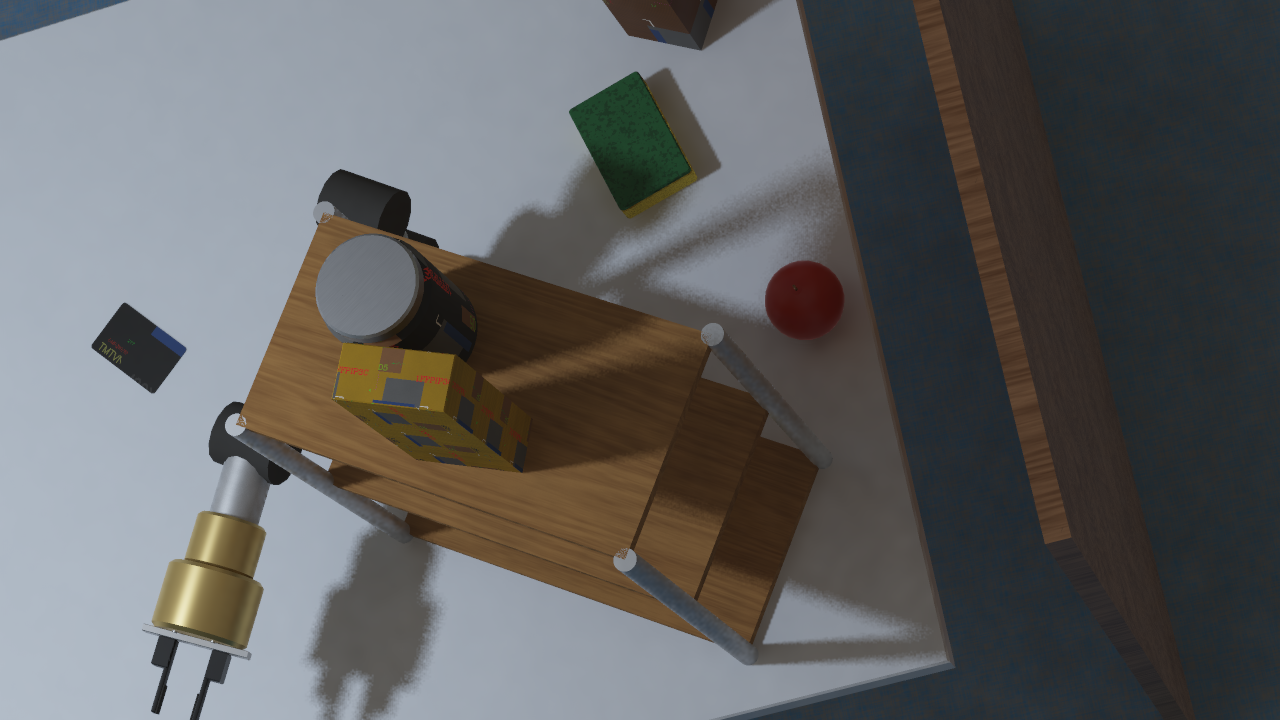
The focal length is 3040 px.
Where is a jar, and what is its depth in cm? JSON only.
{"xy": [393, 298], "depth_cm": 224.2}
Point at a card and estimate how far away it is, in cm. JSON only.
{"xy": [138, 348], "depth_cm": 288.3}
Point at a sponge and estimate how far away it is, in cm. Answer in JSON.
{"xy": [632, 145], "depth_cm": 276.9}
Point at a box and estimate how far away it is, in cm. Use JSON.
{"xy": [432, 406], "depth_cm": 215.5}
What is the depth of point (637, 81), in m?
2.79
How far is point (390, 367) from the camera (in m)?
2.17
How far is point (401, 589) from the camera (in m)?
2.74
